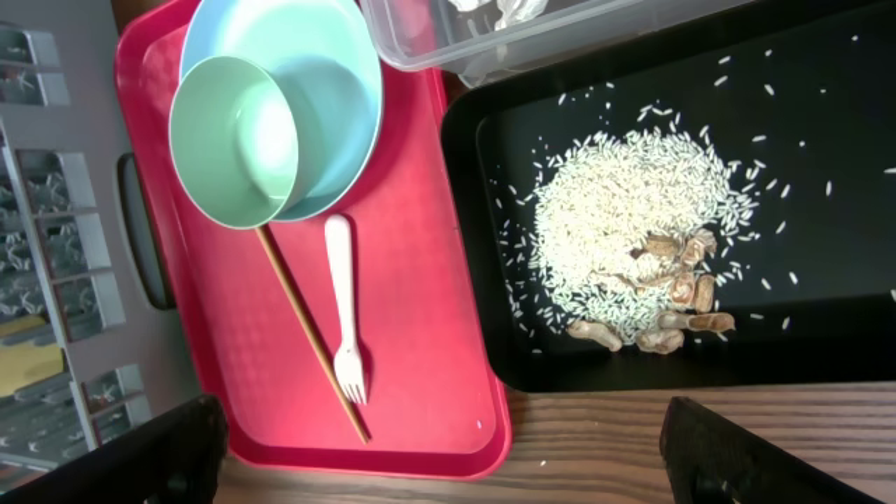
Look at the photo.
Is the thin wooden stick to the gripper's left or to its right? -> Left
The black tray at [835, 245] sits on which side of the fingers, left or right? -> Right
Going 60cm along the direction the fingers point: short of the thin wooden stick still? Answer yes or no. -> No
